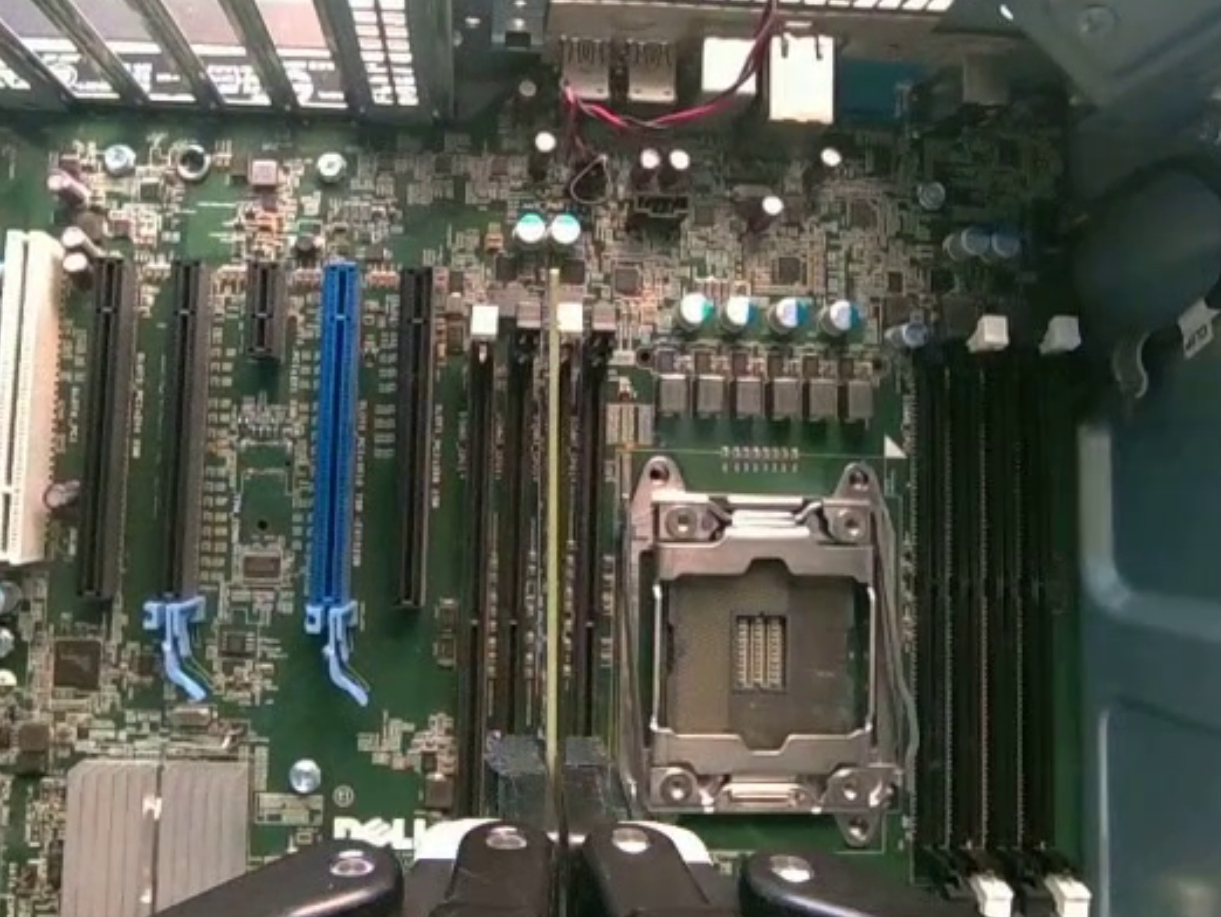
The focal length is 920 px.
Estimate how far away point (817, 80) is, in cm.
23.5
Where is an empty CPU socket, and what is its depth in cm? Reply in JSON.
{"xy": [759, 644], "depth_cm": 25.0}
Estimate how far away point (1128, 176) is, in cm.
24.1
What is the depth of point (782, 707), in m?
0.249
